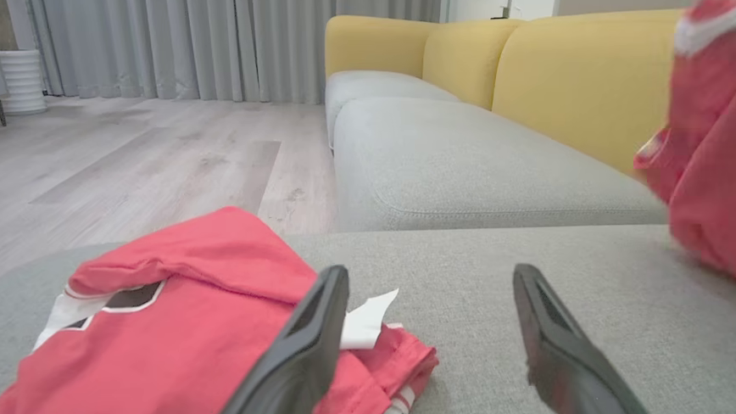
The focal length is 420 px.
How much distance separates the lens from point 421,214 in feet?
1.99

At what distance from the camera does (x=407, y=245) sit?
0.40 metres

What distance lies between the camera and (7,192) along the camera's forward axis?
5.139ft

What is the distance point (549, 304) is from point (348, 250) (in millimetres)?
309

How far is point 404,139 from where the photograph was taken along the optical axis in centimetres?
89.2

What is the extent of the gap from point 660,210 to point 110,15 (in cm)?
374.8

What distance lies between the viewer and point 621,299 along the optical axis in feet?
0.96

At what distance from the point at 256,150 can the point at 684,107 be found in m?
2.05

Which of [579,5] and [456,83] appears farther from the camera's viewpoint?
[456,83]

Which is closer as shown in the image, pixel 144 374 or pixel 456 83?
pixel 144 374

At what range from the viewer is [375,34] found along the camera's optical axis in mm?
2712

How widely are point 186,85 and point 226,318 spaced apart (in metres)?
3.68

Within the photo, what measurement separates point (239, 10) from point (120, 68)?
0.98 meters

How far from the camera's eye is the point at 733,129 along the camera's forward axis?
262 millimetres

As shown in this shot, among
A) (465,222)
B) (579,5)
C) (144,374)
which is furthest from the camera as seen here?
(579,5)

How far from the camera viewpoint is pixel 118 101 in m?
3.26

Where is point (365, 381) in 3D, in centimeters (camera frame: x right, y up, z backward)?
(-0.1, -8.4, -19.5)

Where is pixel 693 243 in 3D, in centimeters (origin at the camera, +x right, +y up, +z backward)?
(28.9, -3.1, -32.7)

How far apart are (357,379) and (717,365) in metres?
0.23

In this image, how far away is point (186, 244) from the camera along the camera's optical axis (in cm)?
26.0

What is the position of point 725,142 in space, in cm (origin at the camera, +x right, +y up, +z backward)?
(25.9, 4.9, -26.8)

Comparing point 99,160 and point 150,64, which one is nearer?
point 99,160

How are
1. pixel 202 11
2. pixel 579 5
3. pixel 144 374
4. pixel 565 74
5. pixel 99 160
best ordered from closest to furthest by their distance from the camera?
pixel 144 374, pixel 565 74, pixel 579 5, pixel 99 160, pixel 202 11
